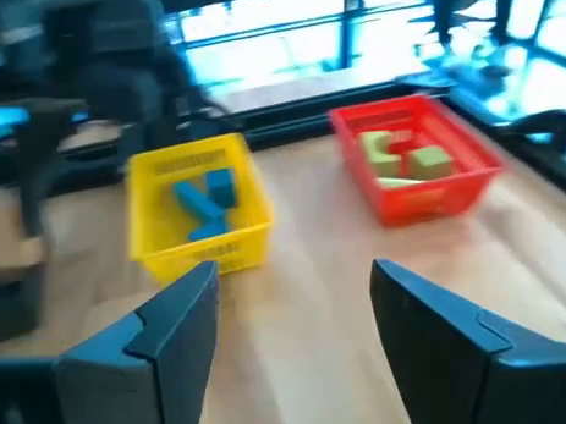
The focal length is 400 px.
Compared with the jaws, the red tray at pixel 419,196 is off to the right.
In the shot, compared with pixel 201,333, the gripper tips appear higher.
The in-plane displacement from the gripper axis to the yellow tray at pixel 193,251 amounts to 64 mm to the left and 85 mm down.
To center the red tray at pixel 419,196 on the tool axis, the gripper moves 127 mm to the right and 57 mm down.
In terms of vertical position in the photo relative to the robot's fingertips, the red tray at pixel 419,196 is further up.
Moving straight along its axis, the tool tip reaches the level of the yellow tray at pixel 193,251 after 183 mm.
